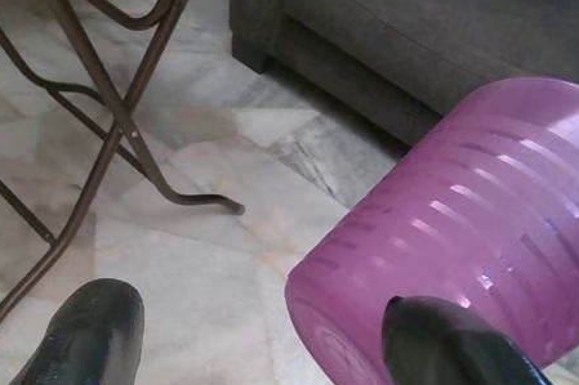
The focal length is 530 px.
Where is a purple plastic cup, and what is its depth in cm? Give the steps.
Pixel: (497, 220)
Edges: (401, 162), (575, 346)
Span in pixels = √((575 − 401)² + (346 − 162)²) = 253 px
True span ≈ 6.2 cm
Depth = focal length × true span ÷ span in pixels = 530 × 6.2 ÷ 253 = 13.0 cm
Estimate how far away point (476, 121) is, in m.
0.137
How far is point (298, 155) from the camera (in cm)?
129.8
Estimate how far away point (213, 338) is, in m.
0.938
